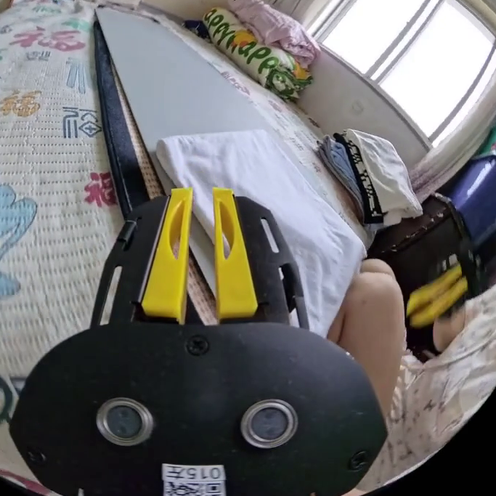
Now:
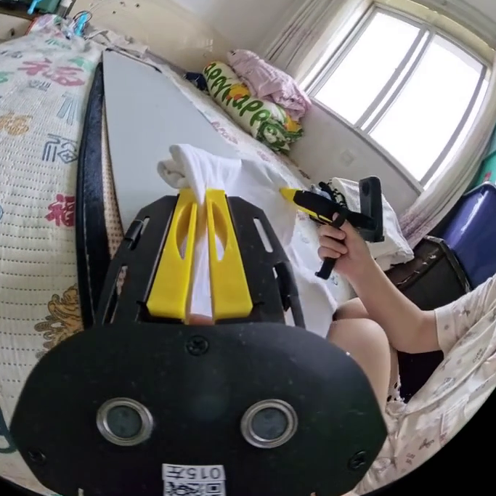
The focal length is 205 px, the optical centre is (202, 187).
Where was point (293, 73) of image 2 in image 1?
[300, 18]
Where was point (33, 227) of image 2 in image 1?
[74, 214]
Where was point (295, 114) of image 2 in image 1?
[304, 61]
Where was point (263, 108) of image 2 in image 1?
[272, 55]
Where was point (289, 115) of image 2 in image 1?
[298, 62]
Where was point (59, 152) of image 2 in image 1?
[80, 126]
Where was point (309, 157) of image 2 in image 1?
[319, 105]
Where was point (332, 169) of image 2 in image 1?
[342, 118]
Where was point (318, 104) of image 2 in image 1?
[327, 51]
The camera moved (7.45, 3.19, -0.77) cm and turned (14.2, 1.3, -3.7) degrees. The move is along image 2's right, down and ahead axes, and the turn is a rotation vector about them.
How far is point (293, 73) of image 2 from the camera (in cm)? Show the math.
Match in image 1: (300, 18)
Lens distortion: too large to triangulate
Estimated depth ≈ 267.5 cm
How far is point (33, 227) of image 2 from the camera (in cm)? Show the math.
Match in image 1: (74, 214)
Lens distortion: too large to triangulate
Estimated depth ≈ 28.0 cm
